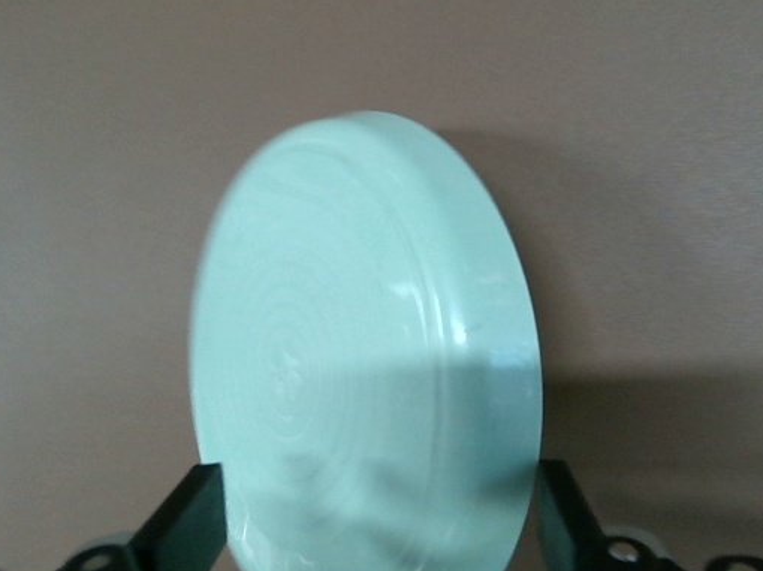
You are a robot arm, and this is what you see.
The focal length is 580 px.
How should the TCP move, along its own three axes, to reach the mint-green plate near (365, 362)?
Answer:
0.6 centimetres to the left, then 3.0 centimetres up, then 1.2 centimetres forward
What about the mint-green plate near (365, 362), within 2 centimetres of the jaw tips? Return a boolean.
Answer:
false
